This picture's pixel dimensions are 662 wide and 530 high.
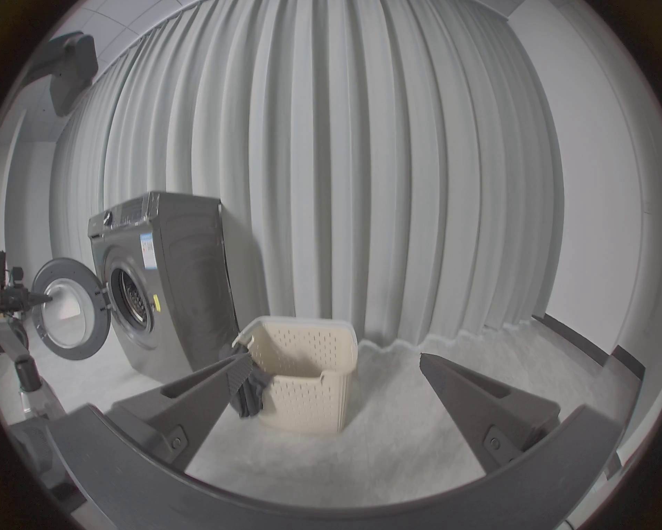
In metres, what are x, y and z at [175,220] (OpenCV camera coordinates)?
(-0.537, -0.153, 0.492)

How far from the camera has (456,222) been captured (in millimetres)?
773

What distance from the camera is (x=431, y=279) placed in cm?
83.7

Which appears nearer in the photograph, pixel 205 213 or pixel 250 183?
pixel 205 213

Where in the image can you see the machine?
(164, 276)

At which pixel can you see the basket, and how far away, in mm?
(304,374), 709 mm

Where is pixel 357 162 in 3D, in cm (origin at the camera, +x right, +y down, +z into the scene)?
(11.6, -44.7, 71.6)

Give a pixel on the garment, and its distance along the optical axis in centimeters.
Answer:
(251, 393), 40.7 centimeters

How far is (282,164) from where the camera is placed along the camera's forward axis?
2.540 ft

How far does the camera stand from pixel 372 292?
2.943 ft

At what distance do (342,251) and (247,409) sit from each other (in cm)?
70.8

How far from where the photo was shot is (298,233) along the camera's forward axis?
850mm

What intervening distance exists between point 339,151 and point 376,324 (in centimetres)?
87.5

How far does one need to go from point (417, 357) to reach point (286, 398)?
74.5 centimetres

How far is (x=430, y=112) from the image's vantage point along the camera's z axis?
624mm

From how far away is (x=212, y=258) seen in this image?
2.371 ft

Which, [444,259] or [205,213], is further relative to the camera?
[444,259]

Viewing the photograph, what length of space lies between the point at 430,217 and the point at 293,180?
67.6 centimetres

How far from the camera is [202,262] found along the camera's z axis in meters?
0.65
